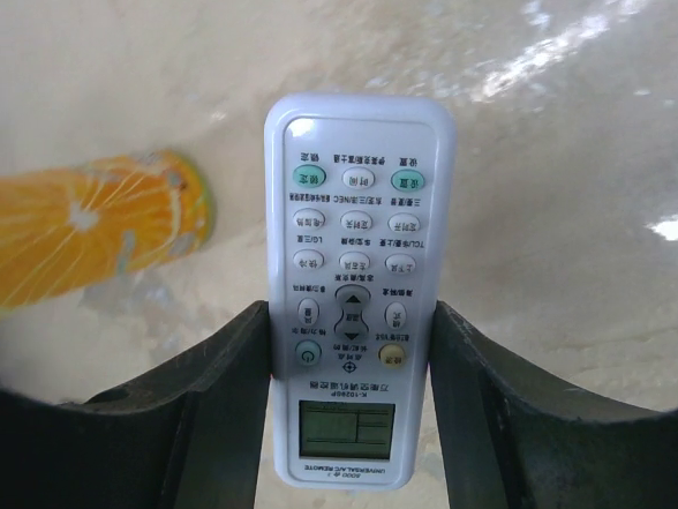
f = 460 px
What is the direct line distance between pixel x=542, y=341 and pixel x=16, y=253, in meters?
=> 0.219
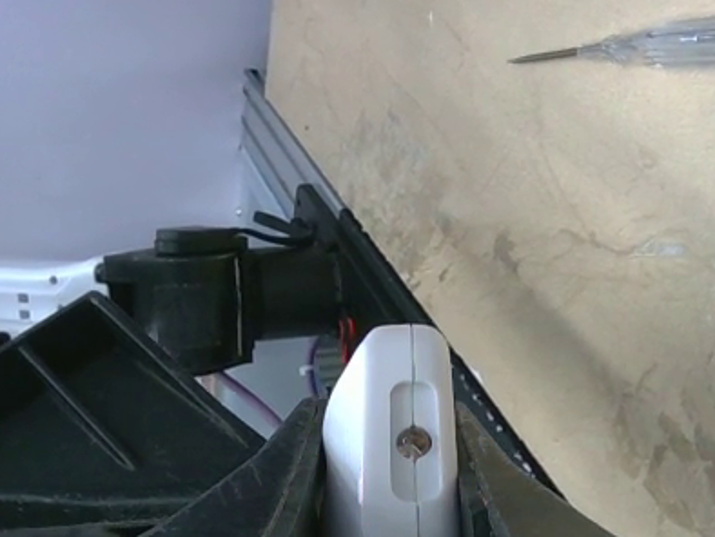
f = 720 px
What is the direct line distance between pixel x=485, y=69 and pixel x=39, y=298, in meters?
=> 0.298
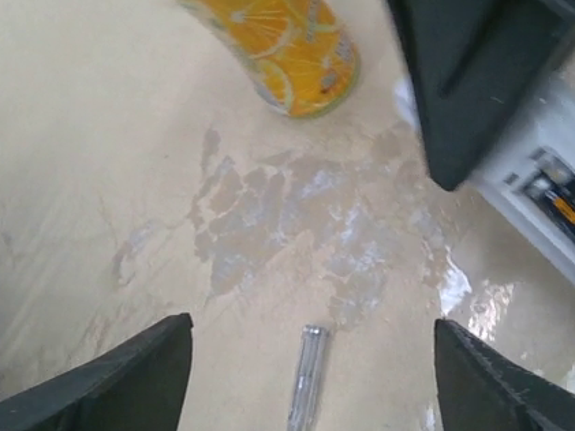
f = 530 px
What is the direct line distance between pixel x=124, y=186 and pixel x=124, y=18, in meters?
=> 0.158
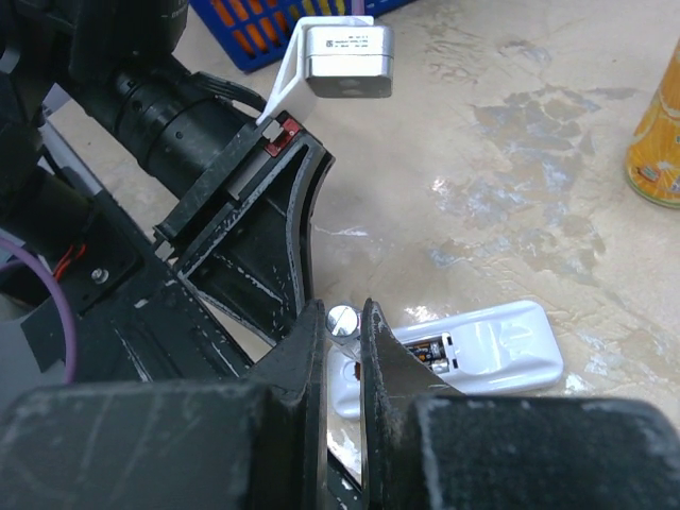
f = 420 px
What is the direct line distance between pixel x=153, y=140 and pixel x=285, y=258, in meters?
=> 0.088
